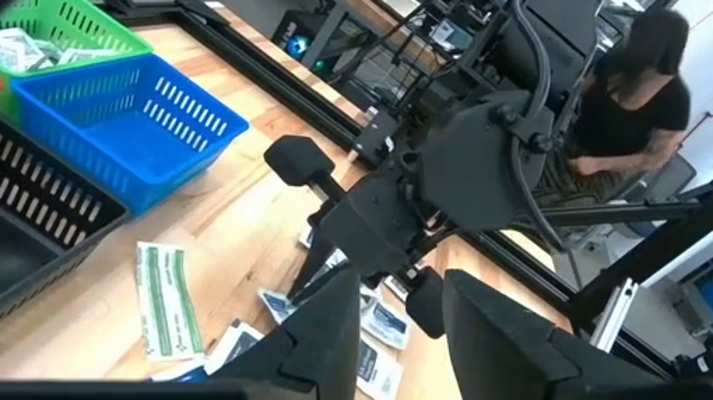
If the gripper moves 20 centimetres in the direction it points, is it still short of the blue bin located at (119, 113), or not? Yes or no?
yes
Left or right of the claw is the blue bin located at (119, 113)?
left
